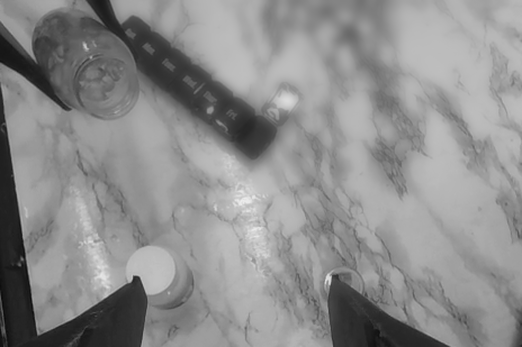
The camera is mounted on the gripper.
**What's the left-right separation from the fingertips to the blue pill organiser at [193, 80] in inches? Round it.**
2 in to the left

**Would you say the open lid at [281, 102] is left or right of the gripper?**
right

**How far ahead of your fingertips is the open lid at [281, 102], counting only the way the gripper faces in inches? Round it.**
12 in

